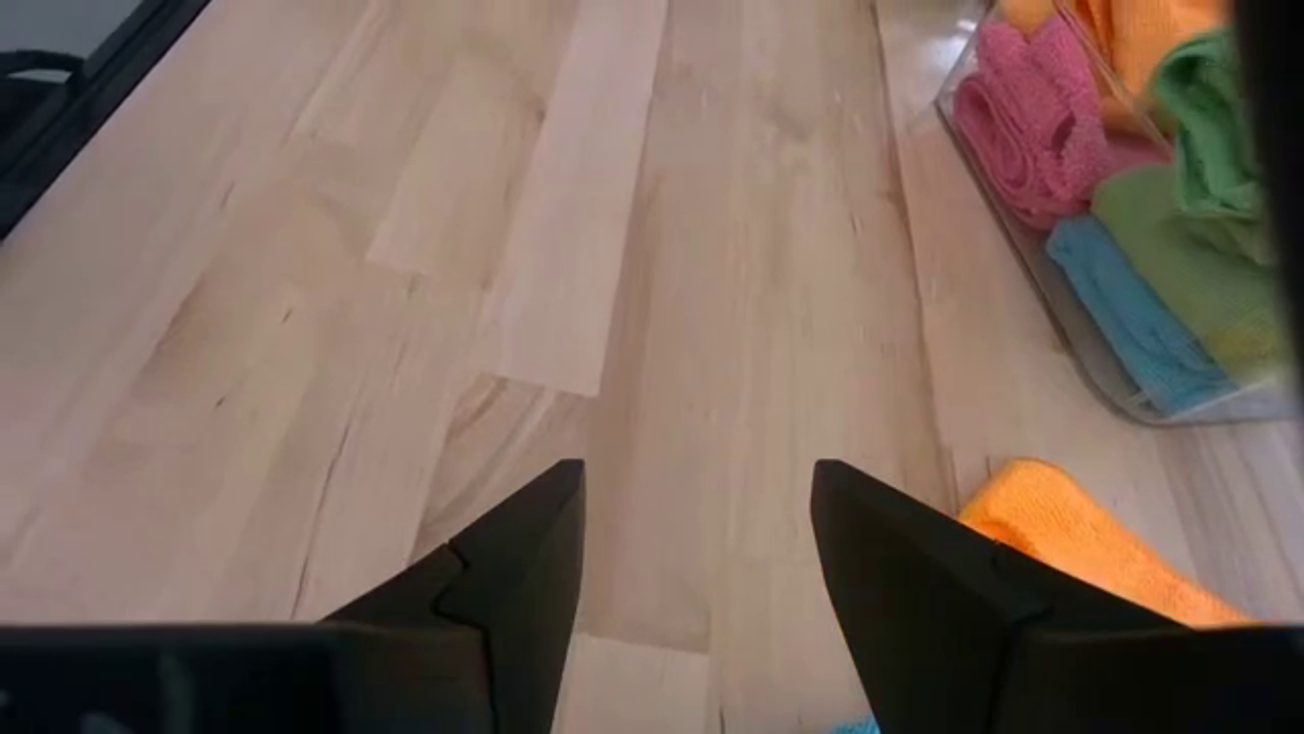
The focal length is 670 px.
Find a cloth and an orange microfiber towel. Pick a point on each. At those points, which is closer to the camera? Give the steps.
Cloth: at (1178, 378), depth ≈ 29.3 cm
Orange microfiber towel: at (1029, 510), depth ≈ 24.4 cm
Depths: 24.4 < 29.3
Closer to the camera: orange microfiber towel
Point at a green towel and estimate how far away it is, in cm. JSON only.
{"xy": [1215, 288], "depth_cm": 27.3}
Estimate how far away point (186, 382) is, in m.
0.201
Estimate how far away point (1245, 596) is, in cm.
26.6
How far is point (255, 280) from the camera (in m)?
0.224
